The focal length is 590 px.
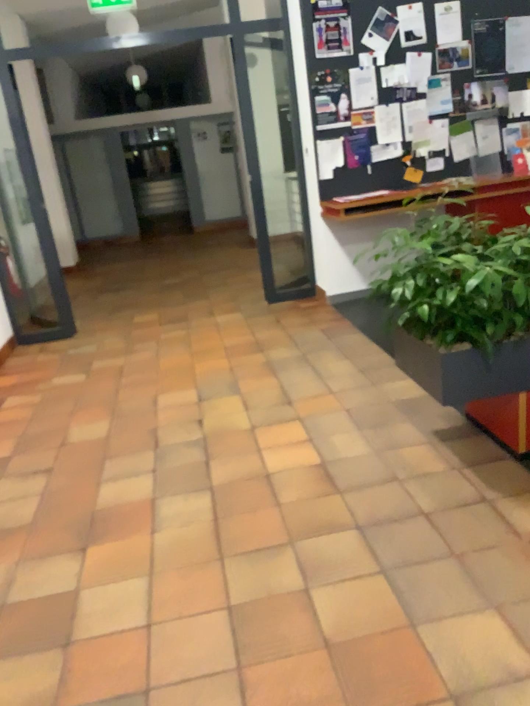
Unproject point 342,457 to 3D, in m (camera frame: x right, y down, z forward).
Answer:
(0.35, 0.50, 2.65)

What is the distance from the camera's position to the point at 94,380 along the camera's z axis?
4.09 m

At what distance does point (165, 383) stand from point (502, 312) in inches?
91.6

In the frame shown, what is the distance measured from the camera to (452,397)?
7.47ft

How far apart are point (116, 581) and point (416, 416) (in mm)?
1623

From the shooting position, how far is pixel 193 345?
4566 mm

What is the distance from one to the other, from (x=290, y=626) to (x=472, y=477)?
1.02 meters

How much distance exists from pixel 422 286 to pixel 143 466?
1534 millimetres

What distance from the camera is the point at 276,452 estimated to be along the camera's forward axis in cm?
279

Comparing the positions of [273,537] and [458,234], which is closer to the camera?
[273,537]

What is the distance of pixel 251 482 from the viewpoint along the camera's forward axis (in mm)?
2555

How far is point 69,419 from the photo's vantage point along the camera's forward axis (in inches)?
138

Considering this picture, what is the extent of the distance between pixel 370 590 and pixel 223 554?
543mm

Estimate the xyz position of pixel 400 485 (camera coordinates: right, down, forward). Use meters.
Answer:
(0.55, 0.56, 2.38)

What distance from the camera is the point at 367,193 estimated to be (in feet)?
15.8

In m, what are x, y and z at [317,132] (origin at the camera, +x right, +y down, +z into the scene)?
(0.44, -1.73, 4.82)

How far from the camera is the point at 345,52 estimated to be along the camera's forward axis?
15.2 feet

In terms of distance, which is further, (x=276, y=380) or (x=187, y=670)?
(x=276, y=380)

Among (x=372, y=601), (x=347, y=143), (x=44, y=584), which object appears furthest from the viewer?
(x=347, y=143)

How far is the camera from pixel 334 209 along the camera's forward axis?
4.76 meters

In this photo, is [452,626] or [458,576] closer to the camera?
[452,626]

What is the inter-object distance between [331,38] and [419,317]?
331cm

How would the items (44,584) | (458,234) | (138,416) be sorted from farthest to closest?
(138,416), (458,234), (44,584)
